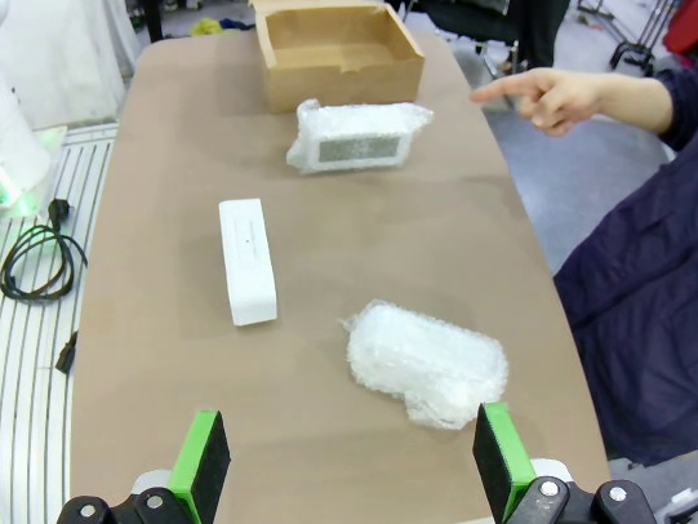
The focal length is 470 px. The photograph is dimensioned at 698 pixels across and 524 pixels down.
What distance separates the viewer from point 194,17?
2408mm

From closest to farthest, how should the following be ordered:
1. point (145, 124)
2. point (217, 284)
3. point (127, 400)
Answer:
point (127, 400)
point (217, 284)
point (145, 124)

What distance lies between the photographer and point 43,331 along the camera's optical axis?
2.009 ft

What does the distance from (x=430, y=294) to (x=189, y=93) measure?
1.675ft

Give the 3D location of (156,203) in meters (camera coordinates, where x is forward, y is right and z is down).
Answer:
(0.594, -0.257, -0.081)

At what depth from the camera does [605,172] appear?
6.808ft

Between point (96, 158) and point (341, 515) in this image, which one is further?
point (96, 158)

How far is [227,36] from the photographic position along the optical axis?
0.821 meters

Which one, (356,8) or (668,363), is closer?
(668,363)

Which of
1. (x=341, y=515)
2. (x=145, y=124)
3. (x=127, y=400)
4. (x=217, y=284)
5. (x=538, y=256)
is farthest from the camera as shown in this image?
(x=145, y=124)

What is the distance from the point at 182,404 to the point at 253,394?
0.077 metres

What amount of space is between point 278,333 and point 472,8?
84.16 inches

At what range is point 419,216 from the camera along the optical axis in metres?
0.617

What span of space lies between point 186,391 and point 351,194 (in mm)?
329

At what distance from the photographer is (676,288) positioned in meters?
0.464

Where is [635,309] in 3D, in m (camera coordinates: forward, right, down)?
(0.525, 0.367, 0.056)

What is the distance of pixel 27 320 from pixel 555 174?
6.798 feet

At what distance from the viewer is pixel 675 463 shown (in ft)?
4.303

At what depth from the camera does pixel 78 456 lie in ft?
1.347

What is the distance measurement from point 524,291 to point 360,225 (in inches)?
8.87

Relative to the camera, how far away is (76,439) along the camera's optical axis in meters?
0.420

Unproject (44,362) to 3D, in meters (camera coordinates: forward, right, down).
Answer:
(0.587, -0.453, 0.143)

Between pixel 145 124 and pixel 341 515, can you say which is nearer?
pixel 341 515
